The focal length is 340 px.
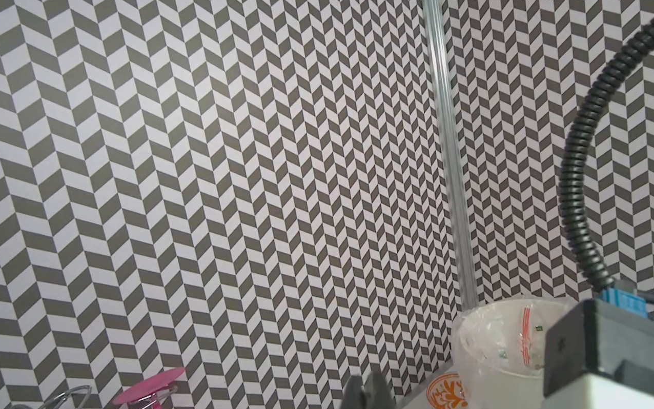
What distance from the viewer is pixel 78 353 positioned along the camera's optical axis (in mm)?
457

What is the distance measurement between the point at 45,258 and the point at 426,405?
2.208ft

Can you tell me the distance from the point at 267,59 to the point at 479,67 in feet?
1.425

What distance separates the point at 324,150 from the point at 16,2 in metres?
0.431

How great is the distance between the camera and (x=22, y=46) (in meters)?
0.414

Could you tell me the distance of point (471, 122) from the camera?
0.728 meters

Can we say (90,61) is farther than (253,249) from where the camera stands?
No

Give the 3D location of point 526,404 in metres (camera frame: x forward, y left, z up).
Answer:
(0.387, -0.227, -0.212)

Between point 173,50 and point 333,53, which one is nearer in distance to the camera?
point 173,50

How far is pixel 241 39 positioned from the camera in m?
0.539

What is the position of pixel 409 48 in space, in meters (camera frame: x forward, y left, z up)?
(0.718, -0.183, 0.316)

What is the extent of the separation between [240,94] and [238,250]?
9.05 inches

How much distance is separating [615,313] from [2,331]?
22.20 inches

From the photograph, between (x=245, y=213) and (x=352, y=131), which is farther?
(x=352, y=131)

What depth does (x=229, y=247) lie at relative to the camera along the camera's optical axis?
0.544 m

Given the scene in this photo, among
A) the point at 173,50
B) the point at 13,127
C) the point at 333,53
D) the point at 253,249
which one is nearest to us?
the point at 13,127

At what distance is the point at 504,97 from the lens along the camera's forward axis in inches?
25.94

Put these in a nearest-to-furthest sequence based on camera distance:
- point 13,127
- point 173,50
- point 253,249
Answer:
point 13,127 → point 173,50 → point 253,249

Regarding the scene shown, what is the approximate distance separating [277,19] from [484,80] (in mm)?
427

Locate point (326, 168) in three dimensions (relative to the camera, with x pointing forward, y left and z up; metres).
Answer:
(0.624, -0.003, 0.061)

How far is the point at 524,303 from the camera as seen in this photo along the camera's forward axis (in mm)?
529

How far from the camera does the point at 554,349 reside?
0.118m

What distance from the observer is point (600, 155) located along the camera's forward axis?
552 millimetres
